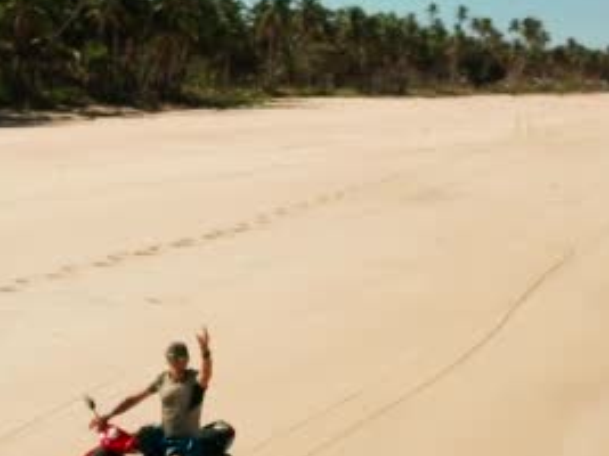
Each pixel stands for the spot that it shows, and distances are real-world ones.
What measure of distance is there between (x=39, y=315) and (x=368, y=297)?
439cm

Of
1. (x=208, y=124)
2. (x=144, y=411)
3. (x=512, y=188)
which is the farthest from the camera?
(x=208, y=124)

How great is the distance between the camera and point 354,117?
64.2m

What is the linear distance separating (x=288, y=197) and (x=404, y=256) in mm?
6760

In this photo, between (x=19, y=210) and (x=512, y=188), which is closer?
(x=19, y=210)

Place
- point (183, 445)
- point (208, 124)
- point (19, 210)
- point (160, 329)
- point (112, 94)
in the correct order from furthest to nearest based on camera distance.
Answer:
point (112, 94) > point (208, 124) > point (19, 210) > point (160, 329) > point (183, 445)

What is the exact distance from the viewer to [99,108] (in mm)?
66967

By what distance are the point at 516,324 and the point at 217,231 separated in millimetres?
6983

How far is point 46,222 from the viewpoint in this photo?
18.4 m

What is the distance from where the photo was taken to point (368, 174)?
92.5 ft

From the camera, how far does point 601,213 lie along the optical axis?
22.4 metres

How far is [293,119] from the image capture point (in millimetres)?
60290

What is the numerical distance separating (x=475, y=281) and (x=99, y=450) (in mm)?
9518

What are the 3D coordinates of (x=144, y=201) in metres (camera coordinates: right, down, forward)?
(-3.38, -0.55, 21.56)

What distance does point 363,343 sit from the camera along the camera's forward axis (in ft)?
38.3

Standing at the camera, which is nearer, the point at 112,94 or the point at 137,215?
the point at 137,215

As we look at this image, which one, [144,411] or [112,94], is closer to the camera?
[144,411]

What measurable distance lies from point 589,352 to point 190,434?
251 inches

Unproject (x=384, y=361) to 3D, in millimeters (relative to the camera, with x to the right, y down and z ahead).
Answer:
(838, 1412, 11027)

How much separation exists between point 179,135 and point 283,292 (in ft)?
100

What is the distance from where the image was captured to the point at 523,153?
37.1 meters

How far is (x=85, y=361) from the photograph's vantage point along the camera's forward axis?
34.0 ft

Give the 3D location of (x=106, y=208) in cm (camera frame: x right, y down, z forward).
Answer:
(-395, -39, 2029)
